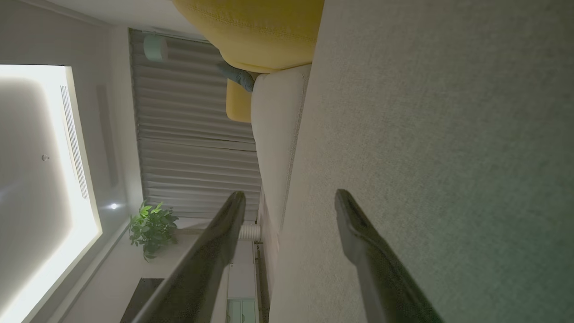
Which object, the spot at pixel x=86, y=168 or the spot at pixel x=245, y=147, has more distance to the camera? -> The spot at pixel x=245, y=147
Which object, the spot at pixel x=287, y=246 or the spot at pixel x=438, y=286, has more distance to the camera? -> The spot at pixel x=287, y=246
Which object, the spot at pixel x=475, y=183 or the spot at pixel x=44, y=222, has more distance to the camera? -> The spot at pixel x=44, y=222
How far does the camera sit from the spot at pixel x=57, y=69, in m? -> 2.3 m
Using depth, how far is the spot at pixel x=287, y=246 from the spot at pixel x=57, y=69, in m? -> 3.3 m
